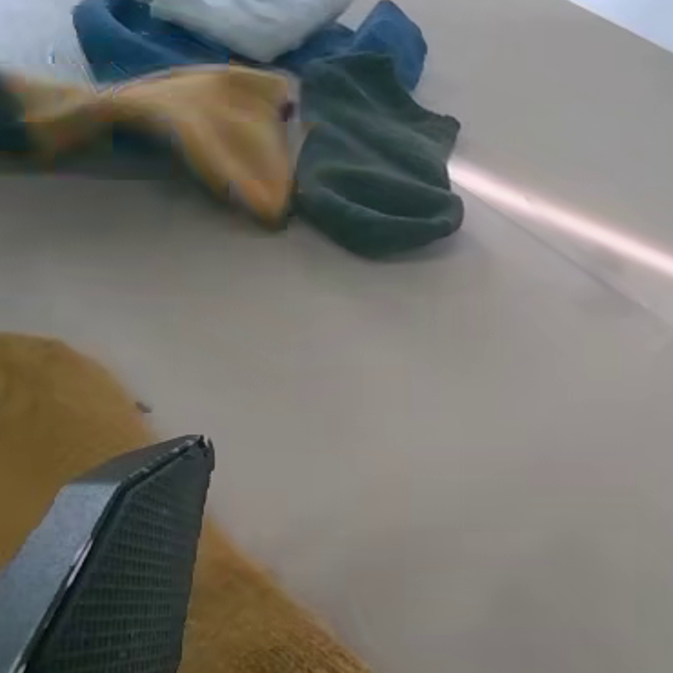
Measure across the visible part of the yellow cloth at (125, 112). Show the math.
Physical size ≈ 11.5 cm
Edges: (9, 83), (288, 153)
Apparent size = sqrt((288 - 9)^2 + (153 - 83)^2) = 288 px
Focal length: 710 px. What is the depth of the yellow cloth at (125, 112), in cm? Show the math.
Depth = focal length * physical size / apparent size = 710 * 11.5 / 288 = 28.4 cm
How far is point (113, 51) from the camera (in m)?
0.350
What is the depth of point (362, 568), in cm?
19.2
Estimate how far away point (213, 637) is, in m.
0.156
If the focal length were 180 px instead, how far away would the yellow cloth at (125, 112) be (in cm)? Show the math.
Depth = focal length * physical size / apparent size = 180 * 11.5 / 288 = 7.2 cm
